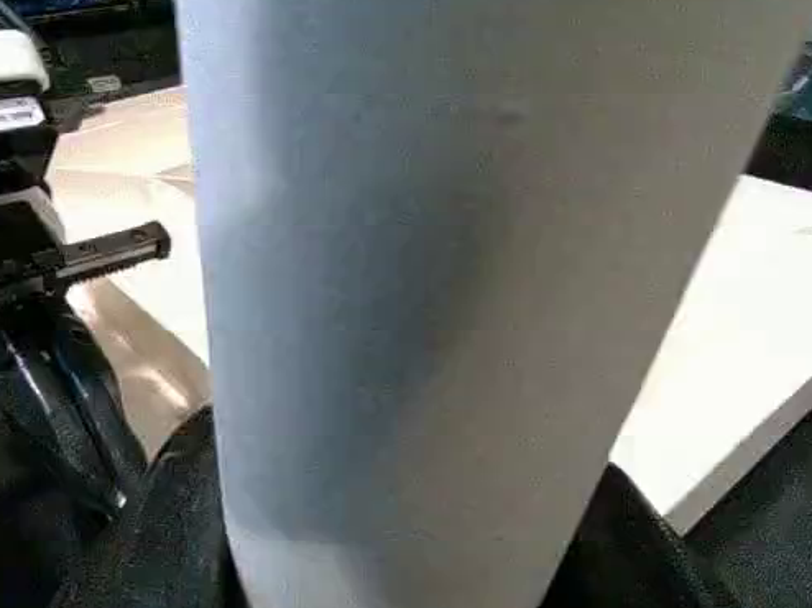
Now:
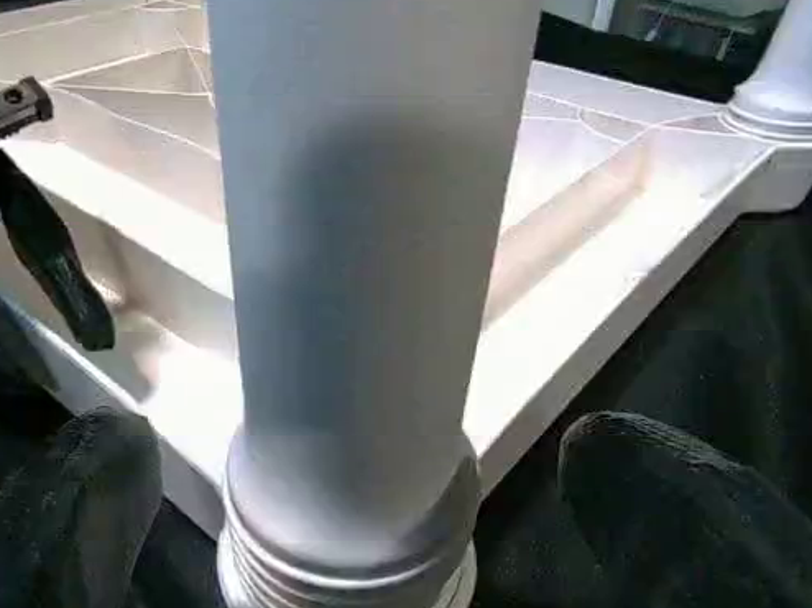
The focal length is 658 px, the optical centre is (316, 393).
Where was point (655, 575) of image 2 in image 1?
on the gripper
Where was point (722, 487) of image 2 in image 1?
on the gripper
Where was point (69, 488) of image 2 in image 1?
on the gripper
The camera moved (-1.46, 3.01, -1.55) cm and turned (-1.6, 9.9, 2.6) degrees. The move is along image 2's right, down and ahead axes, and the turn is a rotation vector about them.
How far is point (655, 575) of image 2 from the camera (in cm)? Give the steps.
Match in image 1: it moves with the camera, so can't triangulate
Depth ≈ 7.9 cm
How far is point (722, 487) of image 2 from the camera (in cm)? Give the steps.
Match in image 1: it moves with the camera, so can't triangulate
Depth ≈ 7.4 cm
